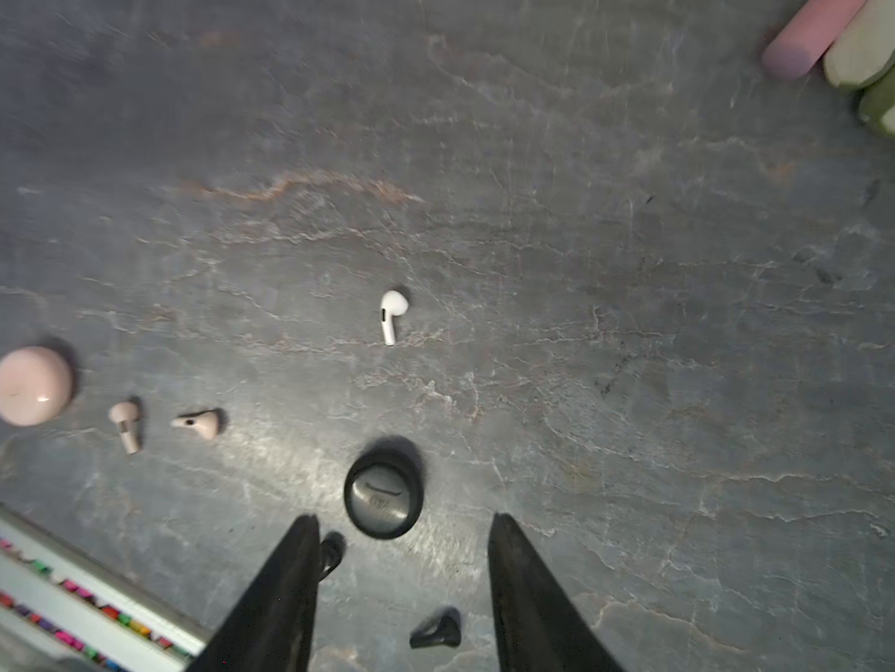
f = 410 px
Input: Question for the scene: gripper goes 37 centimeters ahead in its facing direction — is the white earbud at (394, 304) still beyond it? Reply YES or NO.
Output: NO
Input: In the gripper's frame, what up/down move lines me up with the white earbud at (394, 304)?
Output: 2.7 centimeters down
